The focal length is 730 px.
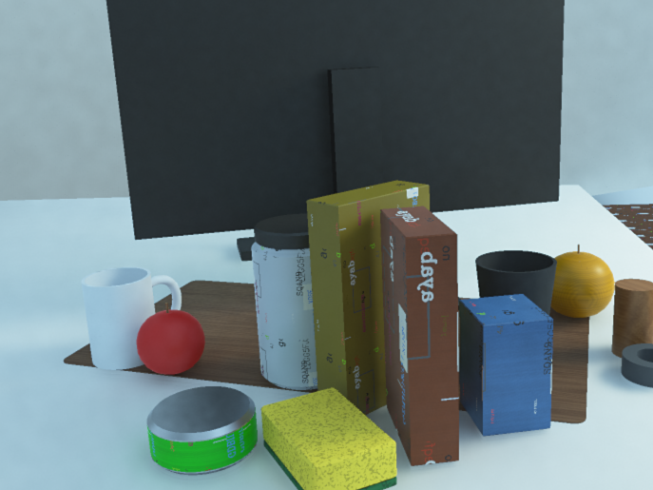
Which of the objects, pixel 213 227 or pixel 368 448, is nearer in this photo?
pixel 368 448

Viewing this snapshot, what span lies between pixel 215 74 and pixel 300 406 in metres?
0.405

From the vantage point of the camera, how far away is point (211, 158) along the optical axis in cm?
83.0

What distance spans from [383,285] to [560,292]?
0.906 feet

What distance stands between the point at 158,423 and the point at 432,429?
0.681 feet

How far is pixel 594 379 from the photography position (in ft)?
2.200

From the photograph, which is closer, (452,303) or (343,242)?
(452,303)

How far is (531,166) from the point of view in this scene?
35.49 inches

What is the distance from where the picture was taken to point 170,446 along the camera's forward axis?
547 millimetres

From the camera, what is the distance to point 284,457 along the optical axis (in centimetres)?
54.3

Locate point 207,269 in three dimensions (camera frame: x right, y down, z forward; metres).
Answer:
(-0.173, 0.036, 1.070)

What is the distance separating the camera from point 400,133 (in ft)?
2.827

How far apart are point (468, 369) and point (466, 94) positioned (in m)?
0.384

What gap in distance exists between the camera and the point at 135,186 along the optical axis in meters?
0.823

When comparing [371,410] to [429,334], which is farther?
[371,410]

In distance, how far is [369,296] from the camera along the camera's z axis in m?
0.603

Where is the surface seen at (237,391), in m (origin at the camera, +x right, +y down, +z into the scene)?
(-0.074, 0.121, 0.606)

